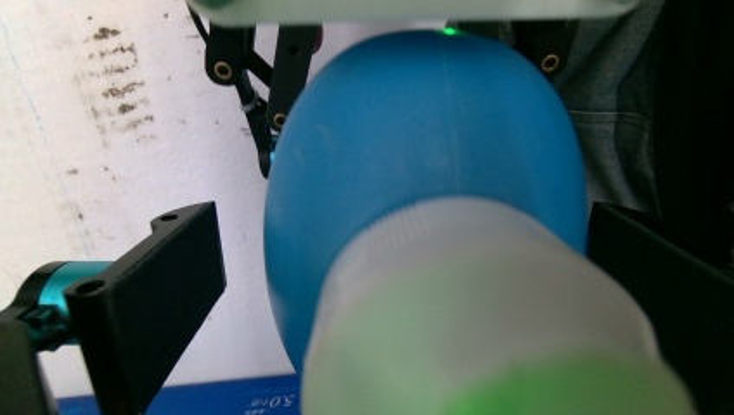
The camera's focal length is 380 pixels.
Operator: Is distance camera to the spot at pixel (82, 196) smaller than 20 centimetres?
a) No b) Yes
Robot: a) No
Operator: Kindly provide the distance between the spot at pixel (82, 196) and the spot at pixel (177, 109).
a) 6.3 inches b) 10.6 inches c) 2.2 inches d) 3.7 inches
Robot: d) 3.7 inches
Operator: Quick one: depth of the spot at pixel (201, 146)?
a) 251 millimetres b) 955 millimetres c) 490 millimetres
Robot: a) 251 millimetres
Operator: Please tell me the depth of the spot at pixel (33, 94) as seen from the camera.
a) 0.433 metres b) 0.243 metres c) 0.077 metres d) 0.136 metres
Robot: b) 0.243 metres
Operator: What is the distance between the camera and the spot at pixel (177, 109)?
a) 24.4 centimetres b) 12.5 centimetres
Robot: a) 24.4 centimetres
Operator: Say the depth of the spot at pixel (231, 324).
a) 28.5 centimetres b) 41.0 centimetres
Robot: a) 28.5 centimetres
